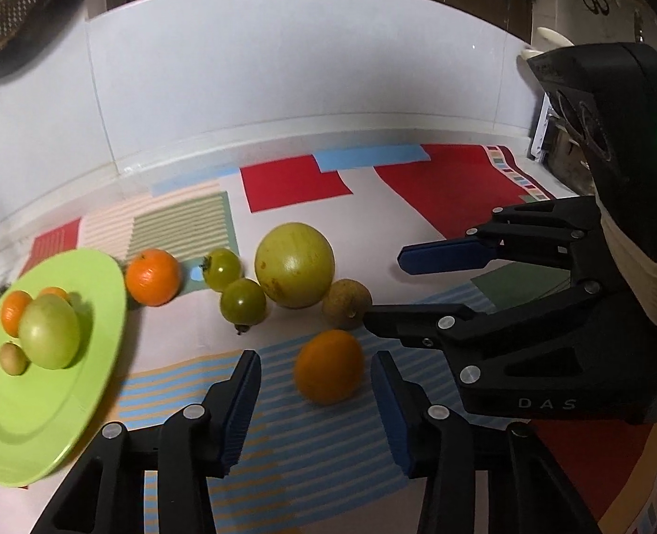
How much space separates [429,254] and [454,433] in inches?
4.34

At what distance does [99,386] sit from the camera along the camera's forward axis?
11.2 centimetres

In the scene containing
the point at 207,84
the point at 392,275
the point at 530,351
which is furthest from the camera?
the point at 207,84

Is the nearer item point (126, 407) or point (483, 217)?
point (126, 407)

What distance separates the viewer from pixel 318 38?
0.256m

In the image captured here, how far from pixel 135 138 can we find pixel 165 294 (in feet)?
0.704

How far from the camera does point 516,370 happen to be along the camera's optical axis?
71mm

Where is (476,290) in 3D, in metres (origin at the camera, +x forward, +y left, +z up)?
(0.195, -0.111, -0.016)

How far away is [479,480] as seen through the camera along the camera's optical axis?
0.100 m

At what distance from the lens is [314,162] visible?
1.053ft

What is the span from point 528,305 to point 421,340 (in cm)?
4.7

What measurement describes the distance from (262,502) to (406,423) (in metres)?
0.084

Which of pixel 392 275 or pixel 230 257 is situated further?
pixel 392 275

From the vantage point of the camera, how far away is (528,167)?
0.424m

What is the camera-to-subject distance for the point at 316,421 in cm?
12.8

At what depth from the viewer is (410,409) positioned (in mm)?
75

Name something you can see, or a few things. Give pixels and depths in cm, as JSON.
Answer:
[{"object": "brown kiwi", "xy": [346, 304], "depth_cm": 15.7}, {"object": "big yellow-green fruit", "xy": [294, 264], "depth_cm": 15.6}, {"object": "loose orange", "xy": [329, 367], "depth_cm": 12.5}]

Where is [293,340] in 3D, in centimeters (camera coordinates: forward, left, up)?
(16.3, 2.0, -4.3)
